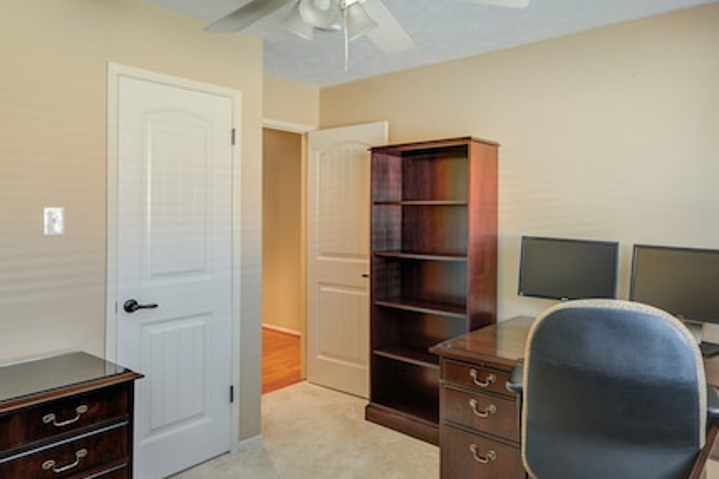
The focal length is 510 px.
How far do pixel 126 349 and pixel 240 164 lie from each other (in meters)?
1.14

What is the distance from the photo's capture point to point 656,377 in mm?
1308

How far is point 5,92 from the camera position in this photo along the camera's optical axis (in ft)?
7.50

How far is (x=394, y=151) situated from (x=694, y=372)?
2457 millimetres

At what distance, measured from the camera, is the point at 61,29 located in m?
2.42

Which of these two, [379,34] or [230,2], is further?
[230,2]

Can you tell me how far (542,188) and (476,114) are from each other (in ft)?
2.26

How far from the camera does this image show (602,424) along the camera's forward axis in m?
1.40

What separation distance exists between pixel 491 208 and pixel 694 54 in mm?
1362

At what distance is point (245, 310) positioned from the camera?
10.4 ft

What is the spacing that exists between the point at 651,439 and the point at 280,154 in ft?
16.3

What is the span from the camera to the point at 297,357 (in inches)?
198

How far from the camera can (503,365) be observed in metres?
2.17

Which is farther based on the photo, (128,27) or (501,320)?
(501,320)

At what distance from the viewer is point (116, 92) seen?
8.51 feet

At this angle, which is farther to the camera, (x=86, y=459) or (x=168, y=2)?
(x=168, y=2)

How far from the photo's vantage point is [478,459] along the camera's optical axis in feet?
7.68

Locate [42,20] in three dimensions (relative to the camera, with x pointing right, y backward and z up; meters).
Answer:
(-1.38, -2.36, 0.97)

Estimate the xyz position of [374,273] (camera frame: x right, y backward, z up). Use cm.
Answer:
(12, -347, -23)

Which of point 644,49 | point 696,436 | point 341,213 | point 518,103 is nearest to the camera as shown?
point 696,436

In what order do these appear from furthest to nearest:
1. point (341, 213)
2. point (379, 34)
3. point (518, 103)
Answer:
point (341, 213) → point (518, 103) → point (379, 34)

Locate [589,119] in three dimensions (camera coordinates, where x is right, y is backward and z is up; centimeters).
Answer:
(130, -270, 68)

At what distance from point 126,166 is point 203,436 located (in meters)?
1.53
